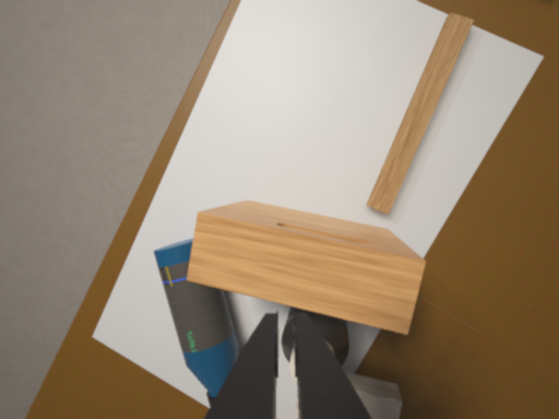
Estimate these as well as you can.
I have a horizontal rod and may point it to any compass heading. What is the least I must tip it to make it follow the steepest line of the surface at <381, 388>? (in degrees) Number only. 90
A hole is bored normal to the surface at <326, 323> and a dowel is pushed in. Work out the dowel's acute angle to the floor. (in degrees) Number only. 31
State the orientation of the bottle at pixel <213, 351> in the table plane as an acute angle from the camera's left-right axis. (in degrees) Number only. 75
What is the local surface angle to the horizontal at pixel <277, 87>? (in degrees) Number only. 0
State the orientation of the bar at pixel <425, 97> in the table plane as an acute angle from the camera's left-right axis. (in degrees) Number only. 69
